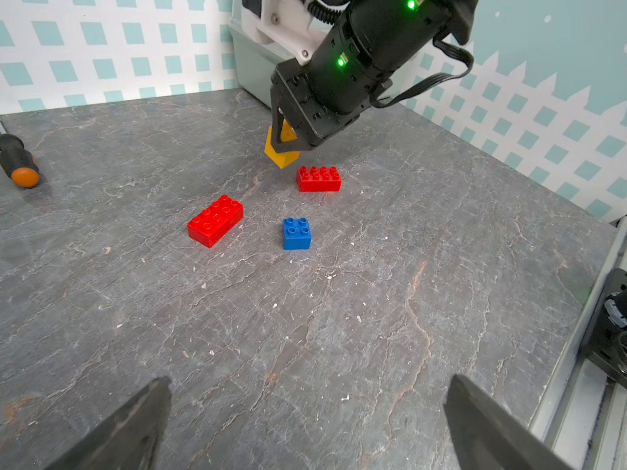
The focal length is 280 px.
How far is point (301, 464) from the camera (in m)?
0.200
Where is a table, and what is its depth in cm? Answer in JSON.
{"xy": [294, 341], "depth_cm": 25.9}
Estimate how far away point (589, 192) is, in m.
0.531
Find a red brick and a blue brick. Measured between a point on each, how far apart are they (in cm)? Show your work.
Red brick: pixel (319, 179), depth ≈ 40.9 cm
Blue brick: pixel (296, 233), depth ≈ 32.7 cm
Gap across the image ≈ 8.3 cm
Depth gap = 40.9 - 32.7 = 8.2 cm
Straight-line distance = √(gap across the image² + depth gap²) = √(8.3² + 8.2²) = 11.7 cm
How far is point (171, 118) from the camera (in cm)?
50.0
